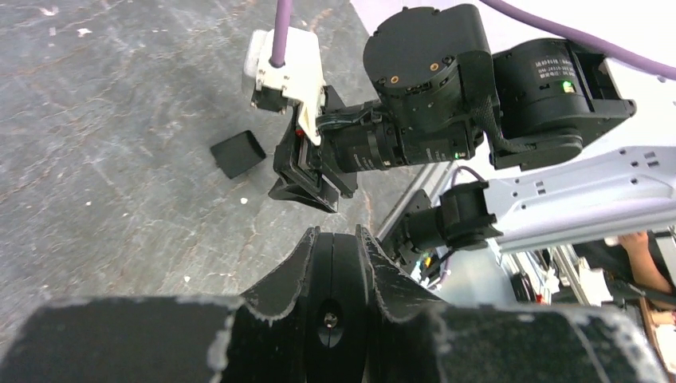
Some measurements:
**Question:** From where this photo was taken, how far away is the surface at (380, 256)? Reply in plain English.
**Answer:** The estimated depth of the surface at (380, 256) from the camera is 109 mm.

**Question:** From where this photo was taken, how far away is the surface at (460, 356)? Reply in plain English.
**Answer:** The estimated depth of the surface at (460, 356) from the camera is 32 mm.

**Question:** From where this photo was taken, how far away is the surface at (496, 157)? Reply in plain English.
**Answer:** The estimated depth of the surface at (496, 157) from the camera is 236 mm.

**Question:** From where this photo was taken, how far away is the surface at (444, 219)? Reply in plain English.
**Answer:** The estimated depth of the surface at (444, 219) from the camera is 495 mm.

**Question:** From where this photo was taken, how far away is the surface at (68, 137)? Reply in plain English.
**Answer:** The estimated depth of the surface at (68, 137) from the camera is 266 mm.

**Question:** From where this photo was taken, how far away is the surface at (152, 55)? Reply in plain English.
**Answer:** The estimated depth of the surface at (152, 55) from the camera is 337 mm.

